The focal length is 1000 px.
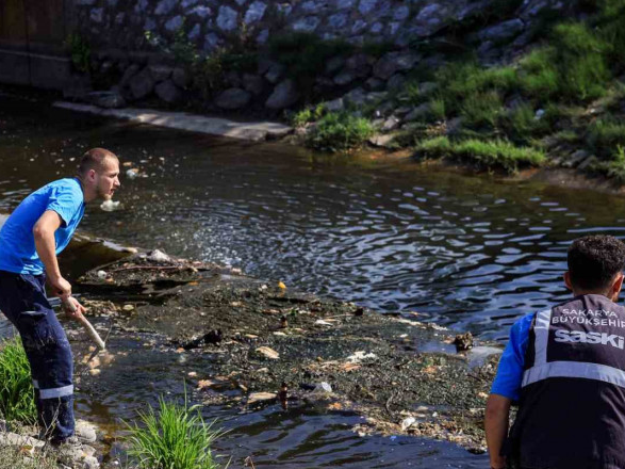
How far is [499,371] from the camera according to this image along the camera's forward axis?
12.4 ft

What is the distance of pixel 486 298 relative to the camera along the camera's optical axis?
8.41 m

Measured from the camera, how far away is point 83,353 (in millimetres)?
7126

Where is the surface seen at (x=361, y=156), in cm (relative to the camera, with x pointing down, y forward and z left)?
(-112, 1440, -70)

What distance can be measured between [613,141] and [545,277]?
14.3ft

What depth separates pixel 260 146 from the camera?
1539 cm

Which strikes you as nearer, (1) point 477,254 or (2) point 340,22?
(1) point 477,254

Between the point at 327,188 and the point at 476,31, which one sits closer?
the point at 327,188

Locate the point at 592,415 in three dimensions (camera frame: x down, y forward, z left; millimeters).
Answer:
(635, 3567, -984)

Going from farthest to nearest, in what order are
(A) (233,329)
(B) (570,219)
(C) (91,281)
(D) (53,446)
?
(B) (570,219)
(C) (91,281)
(A) (233,329)
(D) (53,446)

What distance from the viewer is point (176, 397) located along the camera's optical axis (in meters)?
6.36

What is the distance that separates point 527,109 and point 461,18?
3404 millimetres

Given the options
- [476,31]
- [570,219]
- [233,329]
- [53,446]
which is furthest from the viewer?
[476,31]

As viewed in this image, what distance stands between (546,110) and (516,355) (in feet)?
33.9

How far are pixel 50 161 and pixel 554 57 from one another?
748 centimetres

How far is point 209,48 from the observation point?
61.1 ft

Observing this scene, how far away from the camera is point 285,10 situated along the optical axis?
722 inches

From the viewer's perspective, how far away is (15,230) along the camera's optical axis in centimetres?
538

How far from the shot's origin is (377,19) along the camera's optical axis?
17.3 meters

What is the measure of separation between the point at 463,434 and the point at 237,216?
5.95 meters

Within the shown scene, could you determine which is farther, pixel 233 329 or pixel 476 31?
pixel 476 31

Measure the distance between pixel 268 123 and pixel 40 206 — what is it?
1142 cm

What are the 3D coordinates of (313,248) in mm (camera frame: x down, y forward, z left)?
(143, 9963, -10)
